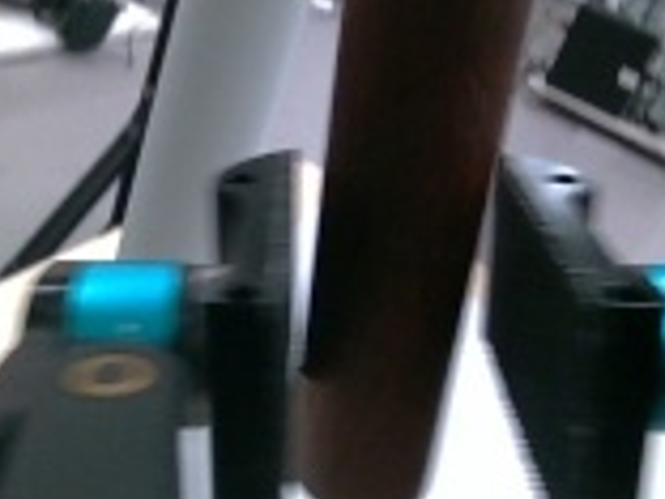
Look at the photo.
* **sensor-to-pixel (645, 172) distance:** 3.13 metres.
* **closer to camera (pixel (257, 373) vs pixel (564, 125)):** Pixel (257, 373).
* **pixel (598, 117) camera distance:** 3.28 metres.
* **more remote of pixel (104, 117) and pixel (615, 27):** Pixel (615, 27).
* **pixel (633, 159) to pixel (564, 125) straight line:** 0.26 metres.
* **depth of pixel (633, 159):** 3.20 metres.
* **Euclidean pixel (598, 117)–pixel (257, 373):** 3.38 metres.
